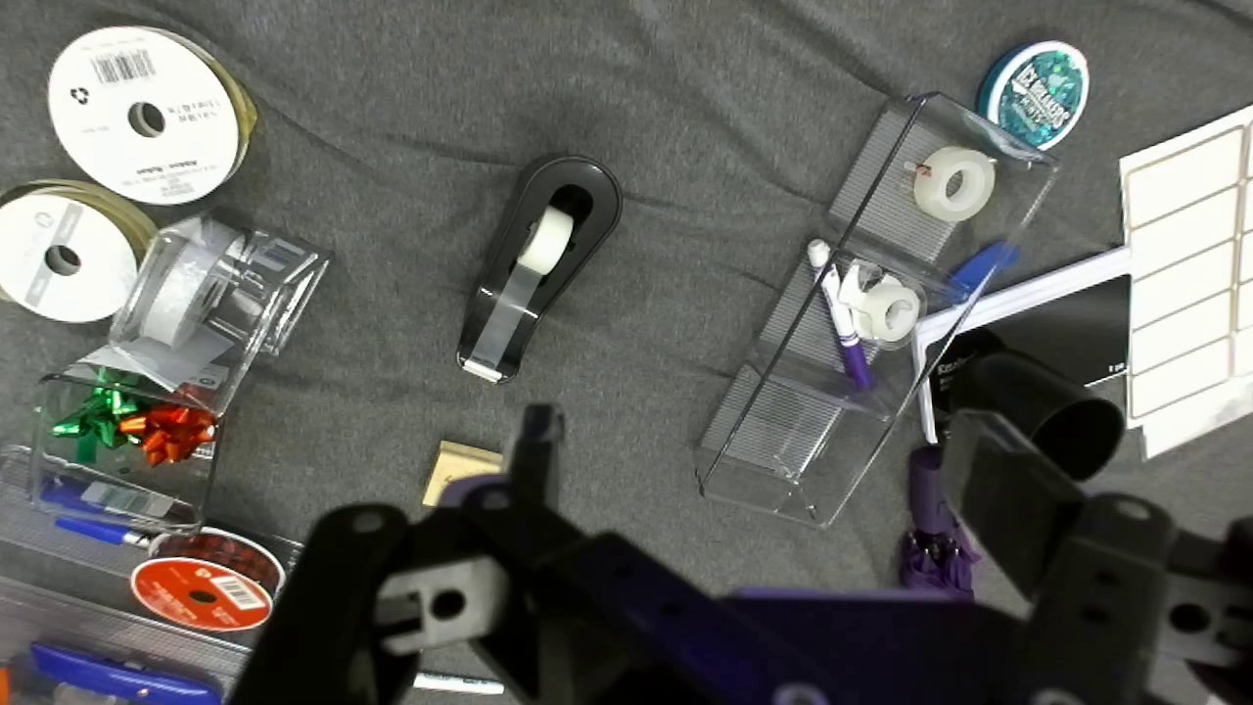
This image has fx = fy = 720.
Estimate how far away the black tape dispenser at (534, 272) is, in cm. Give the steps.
Actual size: about 16.2 cm
Endpoints: (486, 378), (588, 158)
Apparent size = sqrt((588 - 486)^2 + (378 - 158)^2) = 242 px
Distance = focal length * actual size / apparent size = 720 * 16.2 / 242 = 48.2 cm
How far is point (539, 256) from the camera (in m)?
0.47
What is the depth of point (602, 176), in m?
0.45
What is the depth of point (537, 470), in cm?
12.6
